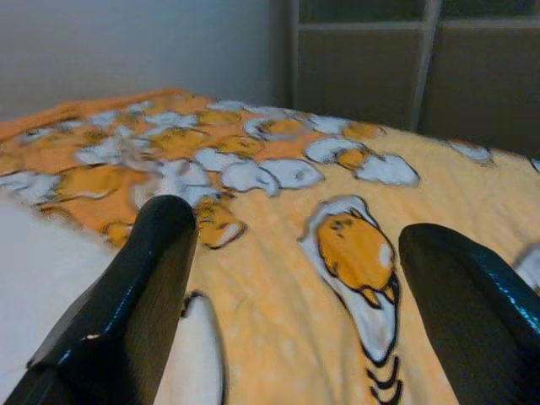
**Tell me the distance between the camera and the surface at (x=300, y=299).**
13.5 inches

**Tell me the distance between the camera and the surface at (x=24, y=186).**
24.7 inches

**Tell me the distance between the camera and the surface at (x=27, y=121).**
36.2 inches

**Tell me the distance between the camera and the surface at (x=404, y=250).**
4.2 inches

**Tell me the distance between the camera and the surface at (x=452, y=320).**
3.1 inches

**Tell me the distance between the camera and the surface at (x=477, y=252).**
3.0 inches

